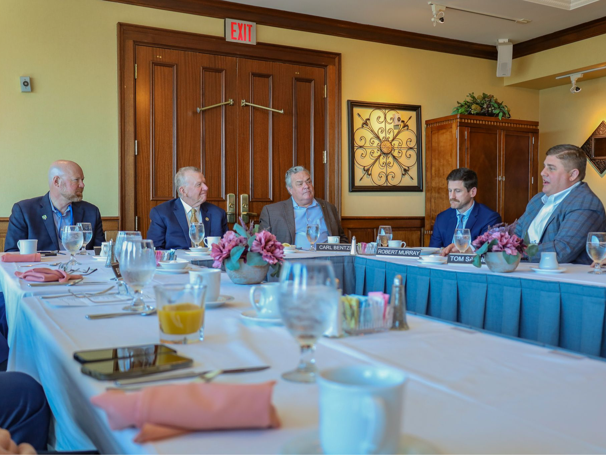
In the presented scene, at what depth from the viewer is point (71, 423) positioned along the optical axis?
3.36ft

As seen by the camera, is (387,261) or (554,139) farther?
(554,139)

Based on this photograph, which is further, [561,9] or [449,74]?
[449,74]

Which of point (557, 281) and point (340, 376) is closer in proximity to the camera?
point (340, 376)

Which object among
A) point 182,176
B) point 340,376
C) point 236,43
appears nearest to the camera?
point 340,376

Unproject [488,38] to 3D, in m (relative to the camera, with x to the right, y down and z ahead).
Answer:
(2.04, -2.08, 6.17)

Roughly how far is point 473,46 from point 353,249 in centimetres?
413

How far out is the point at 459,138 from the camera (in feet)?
18.9

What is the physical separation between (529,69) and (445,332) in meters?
5.97

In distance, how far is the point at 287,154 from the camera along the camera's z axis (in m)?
5.52

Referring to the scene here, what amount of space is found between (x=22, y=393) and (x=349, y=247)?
91.3 inches

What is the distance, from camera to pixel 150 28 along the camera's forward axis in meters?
4.84

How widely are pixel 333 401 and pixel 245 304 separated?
104 centimetres

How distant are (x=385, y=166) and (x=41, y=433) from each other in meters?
5.07

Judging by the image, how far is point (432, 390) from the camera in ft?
2.66

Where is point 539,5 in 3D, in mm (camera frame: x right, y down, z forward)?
(2194, -2050, 5185)

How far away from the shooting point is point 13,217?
371 centimetres

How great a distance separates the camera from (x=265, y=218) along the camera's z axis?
444 cm

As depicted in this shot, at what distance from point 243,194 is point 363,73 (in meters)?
1.81

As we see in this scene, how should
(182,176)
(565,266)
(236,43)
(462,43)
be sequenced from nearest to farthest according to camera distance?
(565,266) < (182,176) < (236,43) < (462,43)

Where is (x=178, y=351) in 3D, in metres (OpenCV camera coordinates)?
(-0.22, 0.22, 1.01)

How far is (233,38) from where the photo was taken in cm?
518

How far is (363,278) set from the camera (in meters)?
3.04
